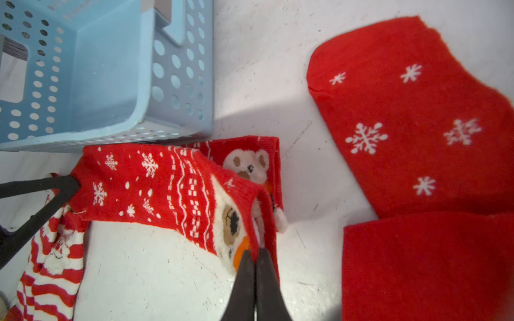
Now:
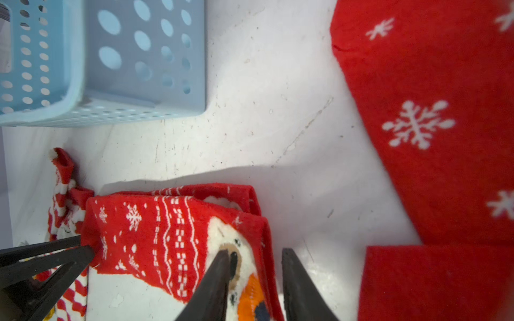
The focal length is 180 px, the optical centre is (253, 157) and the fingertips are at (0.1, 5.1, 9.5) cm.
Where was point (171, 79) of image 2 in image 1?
[191, 108]
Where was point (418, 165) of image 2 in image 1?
[369, 165]
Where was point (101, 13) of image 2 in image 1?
[154, 64]
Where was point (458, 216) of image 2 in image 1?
[397, 196]
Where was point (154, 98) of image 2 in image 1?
[180, 122]
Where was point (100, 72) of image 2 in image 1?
[152, 103]
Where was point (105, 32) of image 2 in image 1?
[155, 76]
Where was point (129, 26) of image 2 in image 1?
[169, 72]
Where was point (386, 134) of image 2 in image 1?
[348, 145]
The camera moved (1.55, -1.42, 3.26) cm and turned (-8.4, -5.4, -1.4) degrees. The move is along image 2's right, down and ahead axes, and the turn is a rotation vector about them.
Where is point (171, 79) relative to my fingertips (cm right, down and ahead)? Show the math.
Same point in image 1: (191, 108)
Lens distortion: small
Without the rotation = (191, 108) rotated by (8.4, 5.4, 1.4) degrees = (208, 79)
Shift in x = 208 − 171 = 37 px
Pixels from centre = 208 − 253 = -45 px
Depth = (focal length × move right − pixels from centre × move ahead) ÷ shift = (180 × 1.55 − (-45) × 3.26) ÷ 37 = (279 − (-146.7)) ÷ 37 = 425.7 ÷ 37 = 11.5 cm
Right of the camera ≈ -5.2 cm
Down from the camera ≈ -4.7 cm
From the fingertips = (right, down, depth) − fingertips = (-5.2, -4.7, 11.5) − (0.1, 5.1, 9.5) = (-5.3, -9.8, 2.0) cm
Between the fingers? no
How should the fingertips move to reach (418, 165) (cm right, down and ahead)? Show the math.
Same point in image 1: (369, 165)
Lens distortion: small
Without the rotation = (369, 165) rotated by (8.4, 5.4, 1.4) degrees = (395, 141)
Shift in y = 141 − 165 = -24 px
Pixels from centre = 141 − 157 = -16 px
Depth = (focal length × move down − pixels from centre × move ahead) ÷ shift = (180 × (-1.42) − (-16) × 3.26) ÷ (-24) = (-255.6 − (-52.16)) ÷ (-24) = -203.44 ÷ (-24) = 8.5 cm
Right of the camera = (x − centre x) × depth ÷ focal length = (418 − 253) × 8.5 ÷ 180 = 7.8 cm
Down from the camera = (y − centre y) × depth ÷ focal length = (165 − 157) × 8.5 ÷ 180 = 0.4 cm
From the fingertips = (right, down, depth) − fingertips = (7.8, 0.4, 8.5) − (0.1, 5.1, 9.5) = (7.7, -4.7, -1.0) cm
Between the fingers? no
